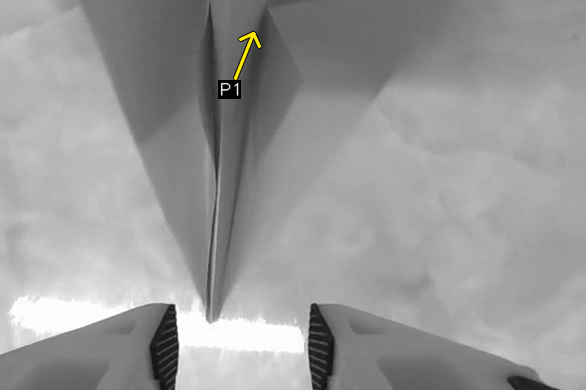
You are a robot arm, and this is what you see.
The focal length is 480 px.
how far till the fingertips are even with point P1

5.8 cm.

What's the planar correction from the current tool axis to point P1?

Right: 0.3 cm; up: 4.4 cm.

